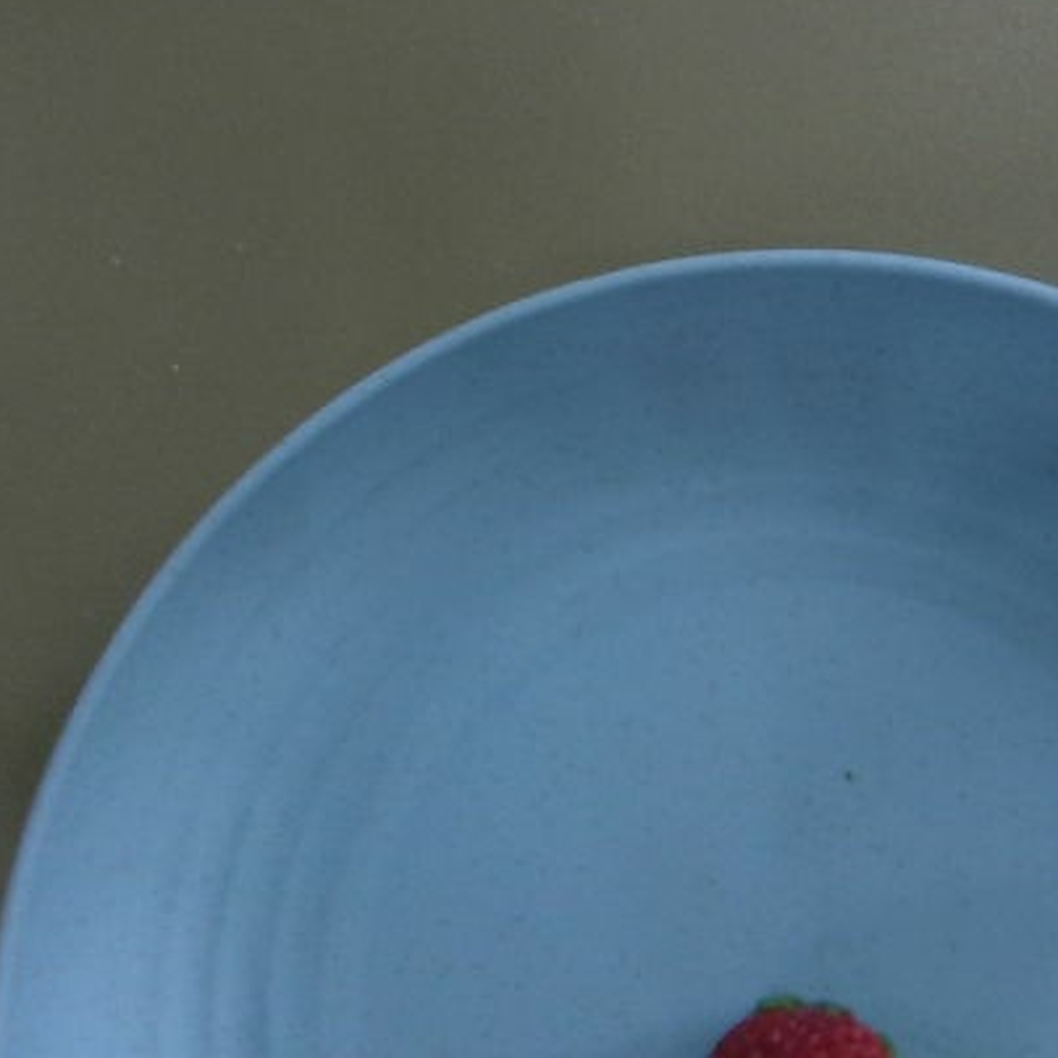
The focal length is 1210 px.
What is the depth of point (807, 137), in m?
0.210
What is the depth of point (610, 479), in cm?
19.7
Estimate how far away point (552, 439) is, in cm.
19.3
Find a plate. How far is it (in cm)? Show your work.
Position in the image: (891, 636)
Opposite edges: (744, 255), (744, 1006)
Size in the image = 1006 - 255 = 751 px
Actual size ~ 11.5 cm
Distance = focal length * actual size / size in the image = 1210 * 11.5 / 751 = 18.5 cm
